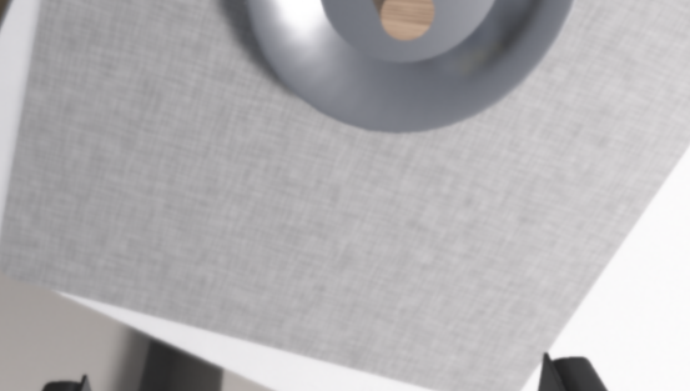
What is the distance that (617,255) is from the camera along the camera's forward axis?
50.5 centimetres

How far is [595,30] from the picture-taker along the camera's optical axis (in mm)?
427

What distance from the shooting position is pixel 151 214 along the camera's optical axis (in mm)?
462

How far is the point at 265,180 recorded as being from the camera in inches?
17.99

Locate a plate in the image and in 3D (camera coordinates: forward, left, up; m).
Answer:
(469, 39), at (0.419, -0.069, 0.087)

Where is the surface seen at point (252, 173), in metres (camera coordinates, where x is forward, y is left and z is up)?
(0.454, 0.058, 0.014)

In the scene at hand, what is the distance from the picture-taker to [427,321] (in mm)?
520

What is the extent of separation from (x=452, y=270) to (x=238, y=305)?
5.82 inches

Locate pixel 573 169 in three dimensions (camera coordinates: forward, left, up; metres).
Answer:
(0.469, -0.142, 0.016)

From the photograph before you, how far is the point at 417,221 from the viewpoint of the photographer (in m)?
0.48

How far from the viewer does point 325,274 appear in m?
0.49

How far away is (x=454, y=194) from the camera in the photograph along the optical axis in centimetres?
47.2
